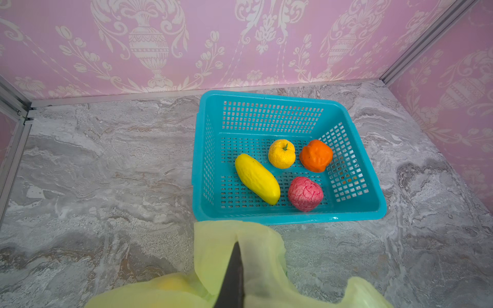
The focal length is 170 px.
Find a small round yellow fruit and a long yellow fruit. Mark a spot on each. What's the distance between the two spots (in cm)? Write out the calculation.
Small round yellow fruit: pixel (281, 151), depth ~ 39.7 cm
Long yellow fruit: pixel (257, 179), depth ~ 36.1 cm
Gap in the image plane ~ 7.9 cm
Depth gap = 39.7 - 36.1 = 3.6 cm
Total distance = sqrt(gap in the image plane**2 + depth gap**2) = sqrt(7.9**2 + 3.6**2) = 8.7 cm
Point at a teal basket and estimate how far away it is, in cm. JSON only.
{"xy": [242, 121], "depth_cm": 43.6}
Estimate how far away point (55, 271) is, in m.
0.281
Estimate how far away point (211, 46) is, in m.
0.436
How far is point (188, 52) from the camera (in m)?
0.434
